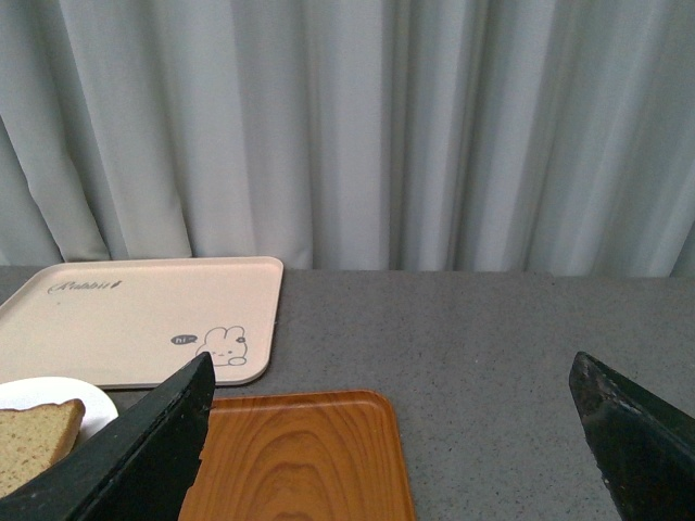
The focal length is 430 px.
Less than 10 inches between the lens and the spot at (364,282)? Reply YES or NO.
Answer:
NO.
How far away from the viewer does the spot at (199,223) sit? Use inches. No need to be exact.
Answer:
Maybe 26 inches.
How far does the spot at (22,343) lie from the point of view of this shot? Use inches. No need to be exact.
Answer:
Close to 21 inches.
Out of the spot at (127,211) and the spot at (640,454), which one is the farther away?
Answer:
The spot at (127,211) is farther.
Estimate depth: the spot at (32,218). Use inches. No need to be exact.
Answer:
Roughly 25 inches from the viewpoint.
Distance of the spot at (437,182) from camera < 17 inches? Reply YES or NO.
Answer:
NO.
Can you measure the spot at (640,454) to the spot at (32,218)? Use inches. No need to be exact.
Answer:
Somewhere around 31 inches.
